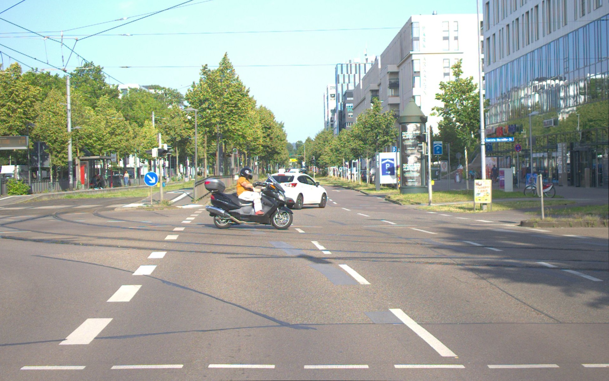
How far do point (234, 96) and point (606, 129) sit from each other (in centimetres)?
2415

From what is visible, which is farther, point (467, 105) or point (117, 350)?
point (467, 105)

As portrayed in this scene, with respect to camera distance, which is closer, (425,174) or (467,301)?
(467,301)

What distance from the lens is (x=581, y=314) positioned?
11.1 metres

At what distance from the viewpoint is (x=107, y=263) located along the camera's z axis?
56.3 ft

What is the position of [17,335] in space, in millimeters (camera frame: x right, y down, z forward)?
(-2582, 1334, 9834)

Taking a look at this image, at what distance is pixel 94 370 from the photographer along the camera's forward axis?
26.6 feet

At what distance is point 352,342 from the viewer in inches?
369

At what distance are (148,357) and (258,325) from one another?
1.82 meters

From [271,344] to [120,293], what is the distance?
13.0ft

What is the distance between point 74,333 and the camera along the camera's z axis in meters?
9.82

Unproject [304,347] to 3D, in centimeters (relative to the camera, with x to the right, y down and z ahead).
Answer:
(2, 134, 917)

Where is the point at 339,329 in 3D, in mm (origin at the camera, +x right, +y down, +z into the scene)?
(349, 1315, 10108)

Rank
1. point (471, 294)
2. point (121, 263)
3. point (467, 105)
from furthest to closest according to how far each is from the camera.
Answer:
point (467, 105) > point (121, 263) > point (471, 294)

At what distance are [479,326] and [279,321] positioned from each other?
1914 mm

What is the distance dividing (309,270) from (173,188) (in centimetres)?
3397

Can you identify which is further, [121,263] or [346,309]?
[121,263]

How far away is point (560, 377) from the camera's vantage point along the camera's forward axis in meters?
7.82

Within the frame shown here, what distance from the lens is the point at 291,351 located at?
29.2 feet

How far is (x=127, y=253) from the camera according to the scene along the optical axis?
63.1 feet

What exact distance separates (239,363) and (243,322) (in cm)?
220

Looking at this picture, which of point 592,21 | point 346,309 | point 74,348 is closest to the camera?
point 74,348

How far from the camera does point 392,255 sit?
18466mm
